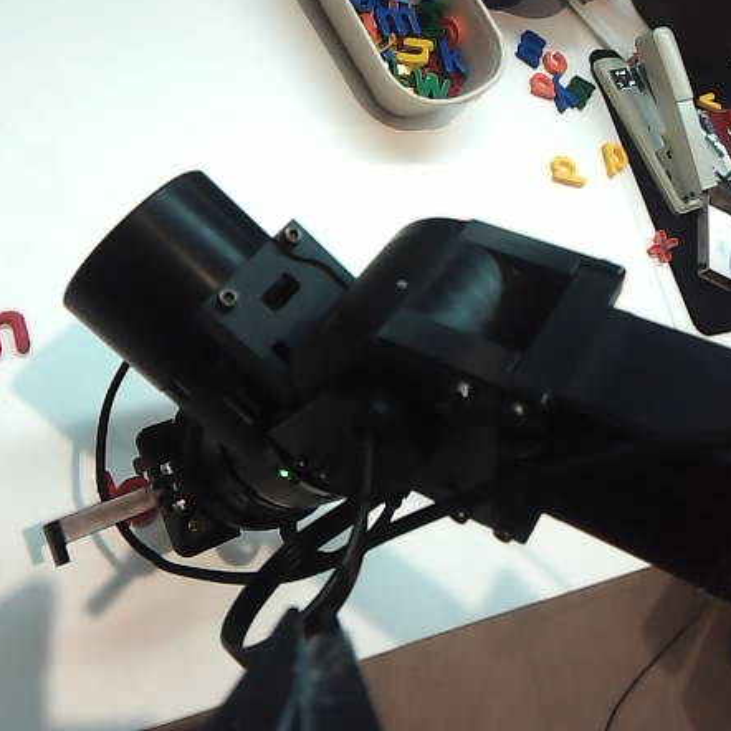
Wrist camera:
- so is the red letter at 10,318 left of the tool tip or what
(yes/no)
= Yes.
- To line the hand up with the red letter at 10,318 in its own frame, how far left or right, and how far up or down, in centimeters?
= left by 19.0, down by 10.5
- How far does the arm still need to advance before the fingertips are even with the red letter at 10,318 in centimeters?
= 28.7
